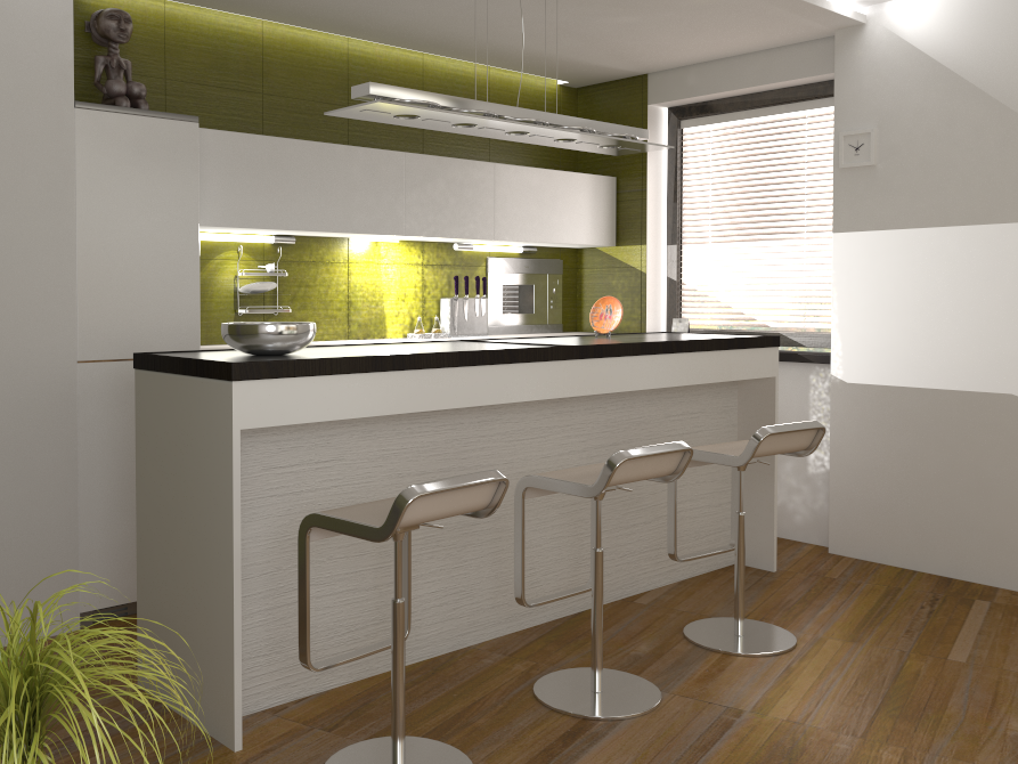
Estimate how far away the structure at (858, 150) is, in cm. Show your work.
Edge pixels: (858, 131), (858, 166)
Physical size: about 17.8 cm
Apparent size = 166 - 131 = 35 px
Focal length: about 1010 px
Depth = focal length * physical size / apparent size = 1010 * 17.8 / 35 = 513.7 cm
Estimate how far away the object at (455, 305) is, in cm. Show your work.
Edge pixels: (455, 275), (454, 335)
Physical size: about 33.8 cm
Apparent size = sqrt((455 - 454)^2 + (335 - 275)^2) = 60 px
Depth = focal length * physical size / apparent size = 1010 * 33.8 / 60 = 569.0 cm
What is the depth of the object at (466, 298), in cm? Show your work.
Edge pixels: (466, 275), (466, 319)
Physical size: about 24.8 cm
Apparent size = 319 - 275 = 44 px
Depth = focal length * physical size / apparent size = 1010 * 24.8 / 44 = 569.3 cm
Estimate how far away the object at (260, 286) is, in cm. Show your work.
Edge pixels: (238, 289), (277, 285)
Physical size: about 19.5 cm
Apparent size = sqrt((277 - 238)^2 + (289 - 285)^2) = 39 px
Depth = focal length * physical size / apparent size = 1010 * 19.5 / 39 = 505.0 cm
